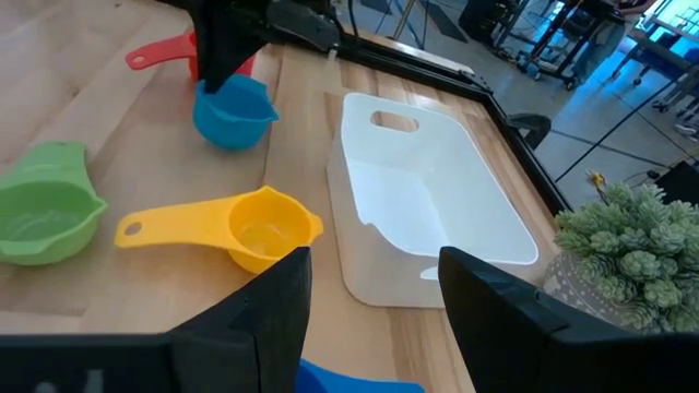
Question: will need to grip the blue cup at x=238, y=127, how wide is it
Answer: 0.076 meters, roughly.

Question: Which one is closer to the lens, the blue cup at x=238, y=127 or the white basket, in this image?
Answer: Going with the blue cup.

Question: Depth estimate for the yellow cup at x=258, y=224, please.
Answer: 0.293 meters or so.

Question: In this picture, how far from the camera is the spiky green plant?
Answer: I'd estimate 0.286 meters.

